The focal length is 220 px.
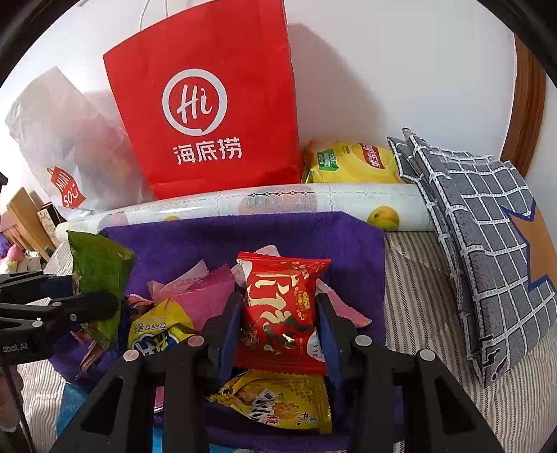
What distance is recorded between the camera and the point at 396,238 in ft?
0.784

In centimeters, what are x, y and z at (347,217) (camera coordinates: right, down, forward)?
(7.0, -1.0, 21.6)

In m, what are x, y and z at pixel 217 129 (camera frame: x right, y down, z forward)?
(-0.070, -0.112, 0.231)

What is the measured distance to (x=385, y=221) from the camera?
226 mm

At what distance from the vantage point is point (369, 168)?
279 mm

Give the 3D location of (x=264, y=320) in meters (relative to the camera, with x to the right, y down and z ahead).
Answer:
(-0.007, 0.045, 0.099)

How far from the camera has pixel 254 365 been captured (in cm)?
9.8

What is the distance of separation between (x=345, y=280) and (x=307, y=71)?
0.954 ft

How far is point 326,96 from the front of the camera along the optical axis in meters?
0.292

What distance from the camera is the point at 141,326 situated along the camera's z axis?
0.110 metres

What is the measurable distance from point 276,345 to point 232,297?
0.033m

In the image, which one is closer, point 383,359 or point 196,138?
point 383,359

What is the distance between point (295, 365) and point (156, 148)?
29.3 centimetres

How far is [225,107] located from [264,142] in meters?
0.059

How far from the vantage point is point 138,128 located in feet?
0.754

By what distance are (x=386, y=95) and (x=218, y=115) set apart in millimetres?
256

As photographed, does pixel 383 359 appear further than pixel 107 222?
No

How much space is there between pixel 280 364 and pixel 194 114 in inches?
10.00

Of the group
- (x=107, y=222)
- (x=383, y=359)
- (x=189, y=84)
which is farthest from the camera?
(x=107, y=222)

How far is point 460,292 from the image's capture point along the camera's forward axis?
0.476 ft

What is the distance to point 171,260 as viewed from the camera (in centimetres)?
23.8

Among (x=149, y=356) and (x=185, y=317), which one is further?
(x=185, y=317)

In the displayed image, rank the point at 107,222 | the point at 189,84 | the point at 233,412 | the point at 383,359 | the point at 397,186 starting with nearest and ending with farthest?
1. the point at 383,359
2. the point at 233,412
3. the point at 189,84
4. the point at 397,186
5. the point at 107,222
